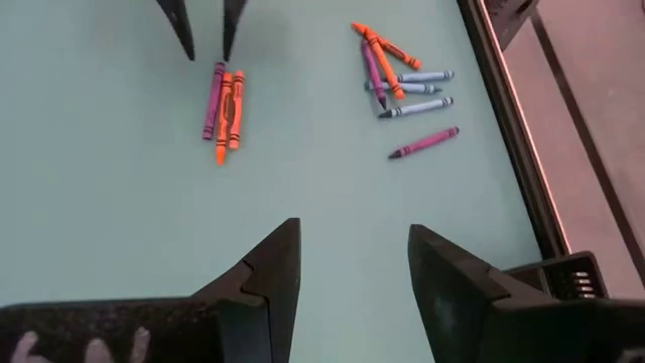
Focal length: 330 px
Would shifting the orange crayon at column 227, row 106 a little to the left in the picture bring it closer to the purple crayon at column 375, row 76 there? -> no
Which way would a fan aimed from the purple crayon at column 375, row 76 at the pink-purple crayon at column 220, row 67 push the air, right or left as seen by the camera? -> left
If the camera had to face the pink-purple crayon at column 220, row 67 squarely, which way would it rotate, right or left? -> left
